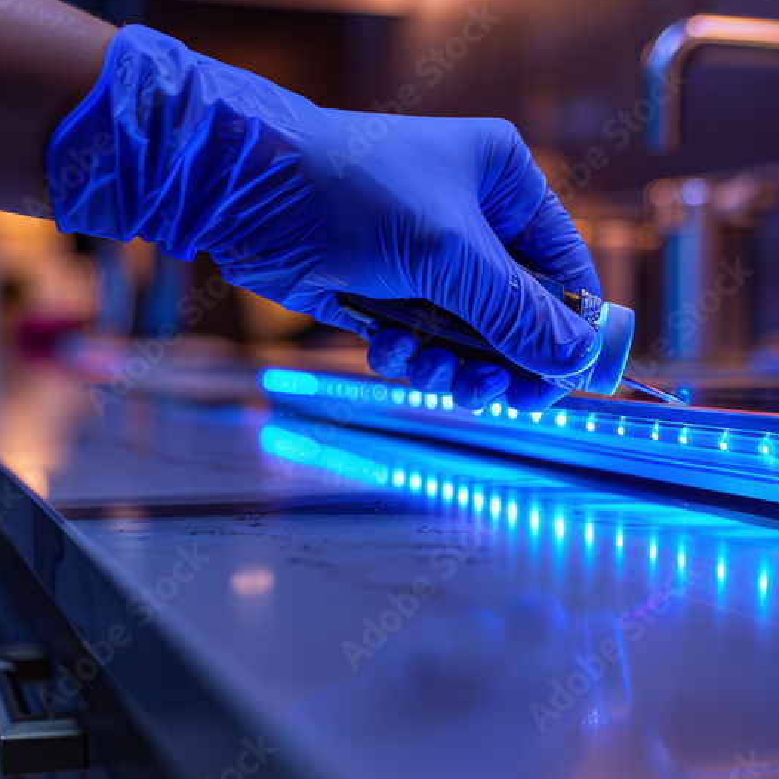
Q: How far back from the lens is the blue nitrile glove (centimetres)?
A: approx. 58.2 centimeters
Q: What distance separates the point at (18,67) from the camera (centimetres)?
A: approx. 55.7 centimeters
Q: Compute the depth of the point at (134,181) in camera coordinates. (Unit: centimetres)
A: approx. 58.7 centimeters
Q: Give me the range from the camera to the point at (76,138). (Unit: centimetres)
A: approx. 57.2 centimeters
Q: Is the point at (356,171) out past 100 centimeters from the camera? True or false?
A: false
